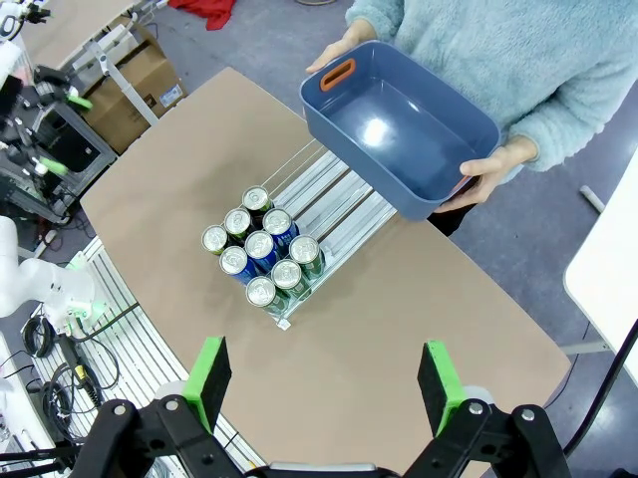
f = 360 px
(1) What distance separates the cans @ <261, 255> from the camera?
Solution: 61.5cm from the camera.
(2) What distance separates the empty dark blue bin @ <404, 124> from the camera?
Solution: 58.3cm from the camera.
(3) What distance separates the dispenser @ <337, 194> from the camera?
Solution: 78.4cm from the camera.
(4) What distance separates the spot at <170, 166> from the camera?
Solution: 86.5cm from the camera.
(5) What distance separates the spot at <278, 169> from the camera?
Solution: 82.4cm from the camera.
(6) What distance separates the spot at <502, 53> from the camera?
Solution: 43.2cm from the camera.
